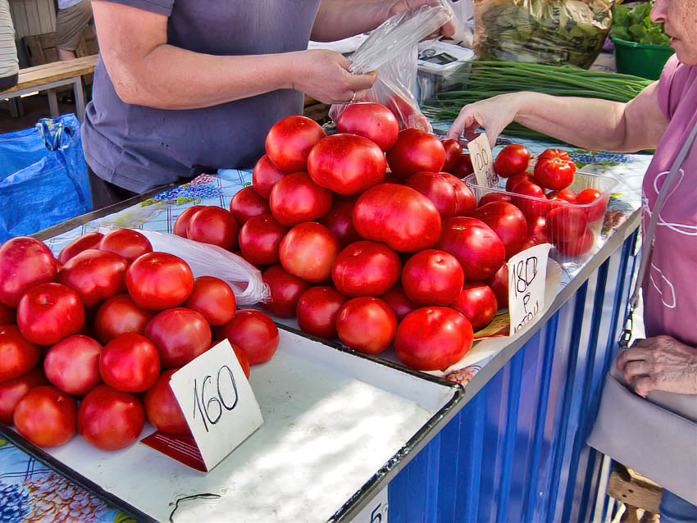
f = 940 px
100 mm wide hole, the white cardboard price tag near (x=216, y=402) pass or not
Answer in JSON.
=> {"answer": true}
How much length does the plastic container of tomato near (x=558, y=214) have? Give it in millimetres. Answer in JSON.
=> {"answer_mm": 206}
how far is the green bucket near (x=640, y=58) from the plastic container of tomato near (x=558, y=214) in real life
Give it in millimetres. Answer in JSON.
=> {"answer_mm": 1205}
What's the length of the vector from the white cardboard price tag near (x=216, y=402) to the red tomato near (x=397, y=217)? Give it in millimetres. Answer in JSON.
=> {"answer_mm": 309}
